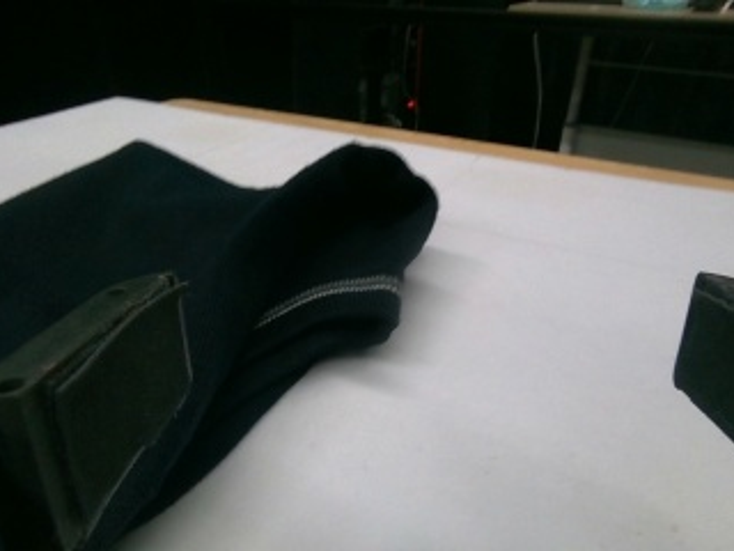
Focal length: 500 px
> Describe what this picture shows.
A dark piece of fabric with a light stitched line lies folded on a white tabletop between two dark gripper fingers, with a dim room behind.
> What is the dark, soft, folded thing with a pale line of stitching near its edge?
A piece of dark clothing or fabric
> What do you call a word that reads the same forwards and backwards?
A word that reads the same in both directions is called a palindrome.
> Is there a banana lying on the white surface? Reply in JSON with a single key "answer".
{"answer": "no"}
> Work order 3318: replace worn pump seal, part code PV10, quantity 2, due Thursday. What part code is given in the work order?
PV10
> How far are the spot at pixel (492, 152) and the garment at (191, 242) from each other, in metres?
0.343 m.
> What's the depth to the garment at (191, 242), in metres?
0.287 m.
